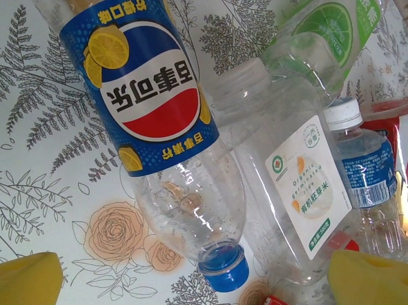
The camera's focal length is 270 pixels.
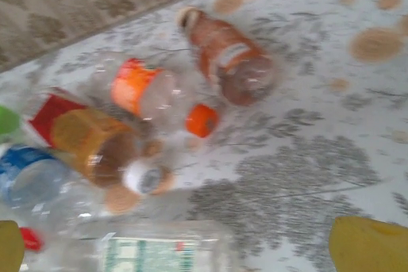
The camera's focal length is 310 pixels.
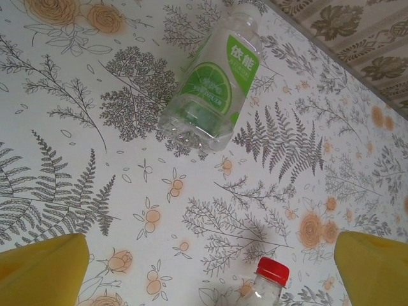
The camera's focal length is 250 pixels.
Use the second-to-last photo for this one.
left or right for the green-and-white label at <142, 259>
left
